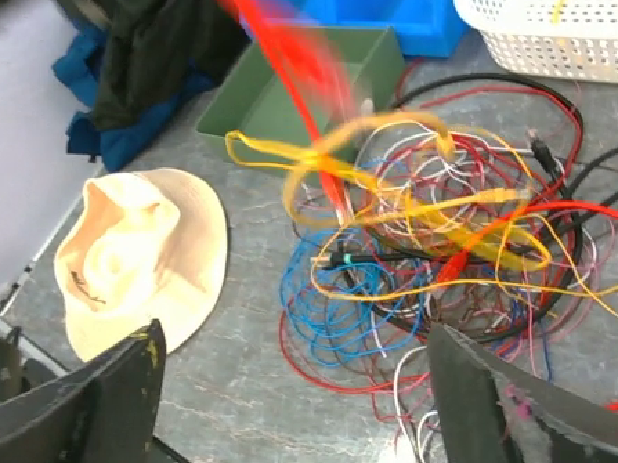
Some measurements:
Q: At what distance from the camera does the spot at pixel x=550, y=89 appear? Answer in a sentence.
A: The camera is separated from the spot at pixel x=550, y=89 by 0.545 meters.
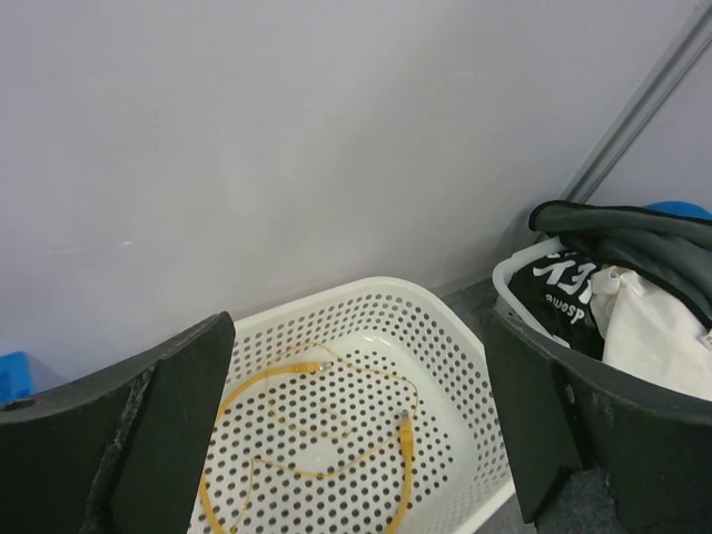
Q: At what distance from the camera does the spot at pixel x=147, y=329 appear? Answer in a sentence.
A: The camera is separated from the spot at pixel x=147, y=329 by 0.371 meters.
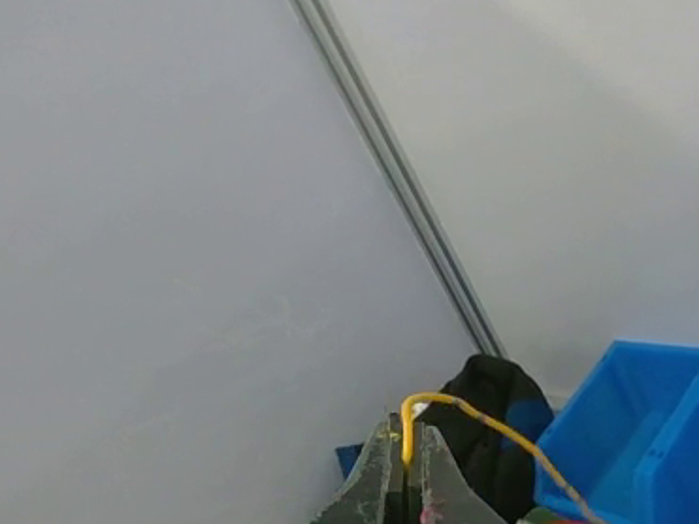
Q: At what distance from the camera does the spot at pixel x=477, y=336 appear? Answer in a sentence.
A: The camera is separated from the spot at pixel x=477, y=336 by 1.122 meters.
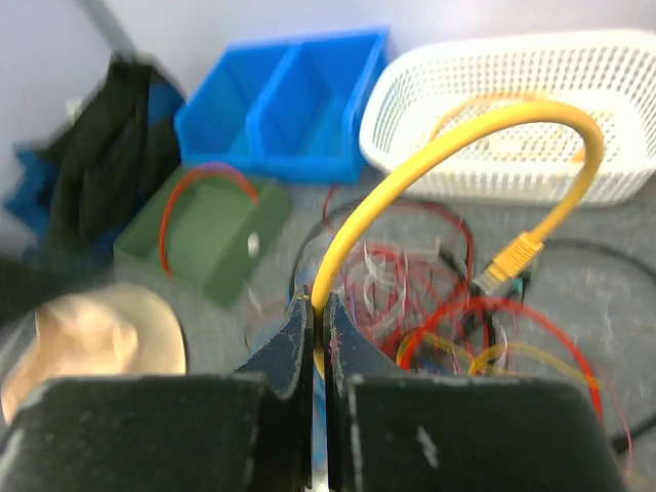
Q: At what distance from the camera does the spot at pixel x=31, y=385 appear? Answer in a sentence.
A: The camera is separated from the spot at pixel x=31, y=385 by 0.494 meters.
